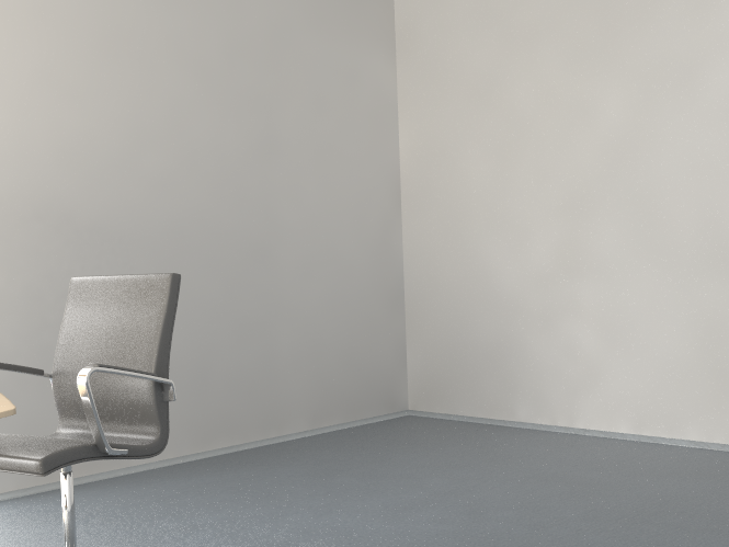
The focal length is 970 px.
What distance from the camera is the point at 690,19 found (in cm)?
520

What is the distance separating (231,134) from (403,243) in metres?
1.58

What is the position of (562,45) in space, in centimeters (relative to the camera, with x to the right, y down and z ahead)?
(113, -131, 572)

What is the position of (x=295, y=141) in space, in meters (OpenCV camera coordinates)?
(-0.42, -0.79, 5.90)

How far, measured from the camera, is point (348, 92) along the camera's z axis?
20.5 feet

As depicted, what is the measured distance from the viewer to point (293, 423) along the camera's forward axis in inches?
230

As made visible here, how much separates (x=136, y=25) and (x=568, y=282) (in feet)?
9.22

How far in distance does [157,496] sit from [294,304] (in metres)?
1.73

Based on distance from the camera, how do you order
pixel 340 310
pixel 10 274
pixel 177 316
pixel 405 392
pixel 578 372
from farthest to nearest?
pixel 405 392 → pixel 340 310 → pixel 578 372 → pixel 177 316 → pixel 10 274

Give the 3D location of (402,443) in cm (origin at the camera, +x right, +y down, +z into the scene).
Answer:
(22, 98, 557)

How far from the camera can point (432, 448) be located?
5.39 m

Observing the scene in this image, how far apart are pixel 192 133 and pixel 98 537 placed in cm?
240

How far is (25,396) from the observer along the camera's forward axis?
4.58 metres

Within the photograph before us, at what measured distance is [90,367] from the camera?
9.29 feet

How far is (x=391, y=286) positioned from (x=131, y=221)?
6.78 feet

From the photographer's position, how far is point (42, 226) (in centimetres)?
467

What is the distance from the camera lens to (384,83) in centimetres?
649

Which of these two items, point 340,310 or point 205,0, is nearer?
point 205,0

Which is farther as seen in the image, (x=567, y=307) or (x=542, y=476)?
(x=567, y=307)

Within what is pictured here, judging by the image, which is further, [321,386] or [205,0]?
[321,386]

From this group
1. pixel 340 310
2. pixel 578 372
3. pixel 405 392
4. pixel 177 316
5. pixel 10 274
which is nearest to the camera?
pixel 10 274

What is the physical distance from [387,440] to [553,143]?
199 cm

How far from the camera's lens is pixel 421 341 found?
257 inches
